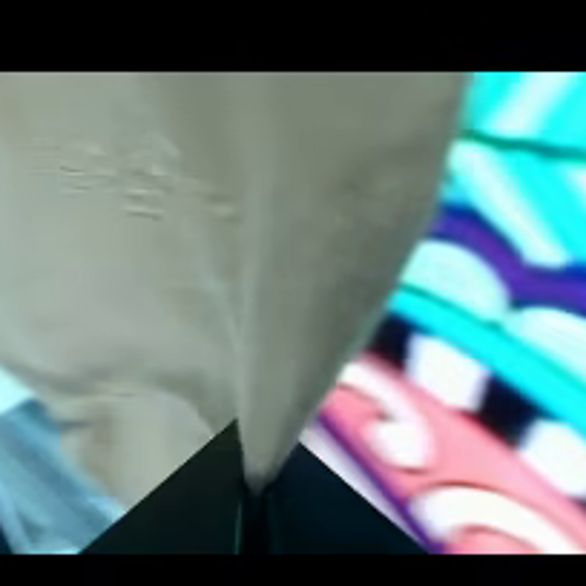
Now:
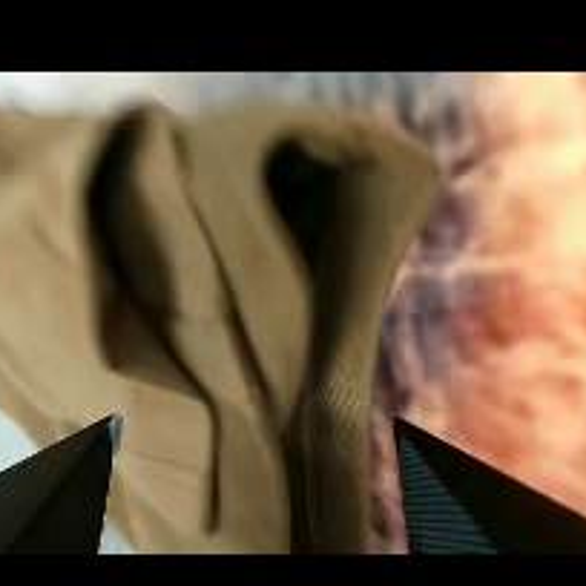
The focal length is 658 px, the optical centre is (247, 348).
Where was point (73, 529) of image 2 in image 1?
on the gripper
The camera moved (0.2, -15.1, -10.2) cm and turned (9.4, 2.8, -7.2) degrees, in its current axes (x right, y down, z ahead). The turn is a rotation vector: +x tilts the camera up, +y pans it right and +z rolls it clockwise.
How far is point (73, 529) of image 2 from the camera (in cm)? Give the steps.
Match in image 1: it moves with the camera, so can't triangulate
Estimated depth ≈ 15.7 cm
